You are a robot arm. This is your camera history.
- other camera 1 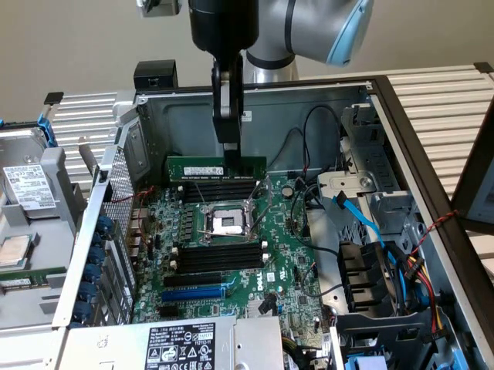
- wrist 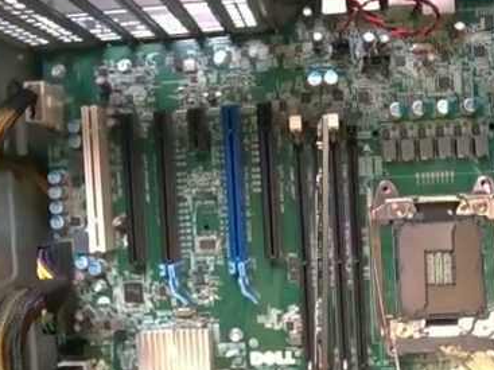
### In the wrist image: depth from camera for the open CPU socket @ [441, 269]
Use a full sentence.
The estimated depth of the open CPU socket @ [441, 269] from the camera is 29.8 centimeters.

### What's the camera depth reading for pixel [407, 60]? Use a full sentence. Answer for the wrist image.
Measured from the camera, pixel [407, 60] is 30.2 centimeters away.

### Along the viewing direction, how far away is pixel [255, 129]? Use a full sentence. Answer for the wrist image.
The distance between the lens and pixel [255, 129] is 31.5 centimeters.

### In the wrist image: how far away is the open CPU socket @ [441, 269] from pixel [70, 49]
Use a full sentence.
From pixel [70, 49] to the open CPU socket @ [441, 269] it is 25.8 centimeters.

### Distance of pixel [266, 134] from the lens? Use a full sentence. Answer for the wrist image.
The distance from the camera to pixel [266, 134] is 30.7 centimeters.

